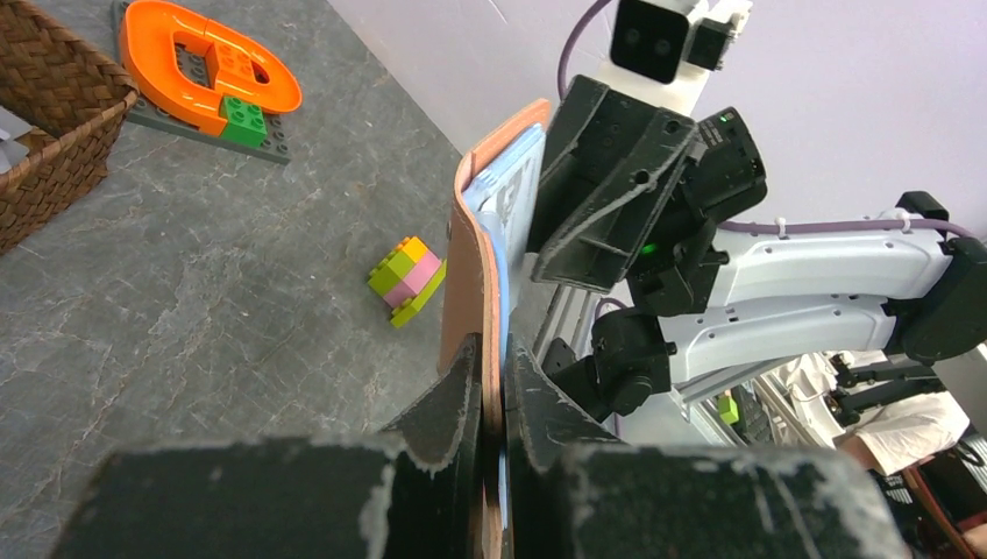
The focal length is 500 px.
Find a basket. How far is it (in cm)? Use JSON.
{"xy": [66, 87], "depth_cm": 29.5}
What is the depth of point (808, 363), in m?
1.314
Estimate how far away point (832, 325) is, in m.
0.441
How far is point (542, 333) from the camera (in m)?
0.630
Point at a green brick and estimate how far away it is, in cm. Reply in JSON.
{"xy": [245, 131], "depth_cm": 41.1}
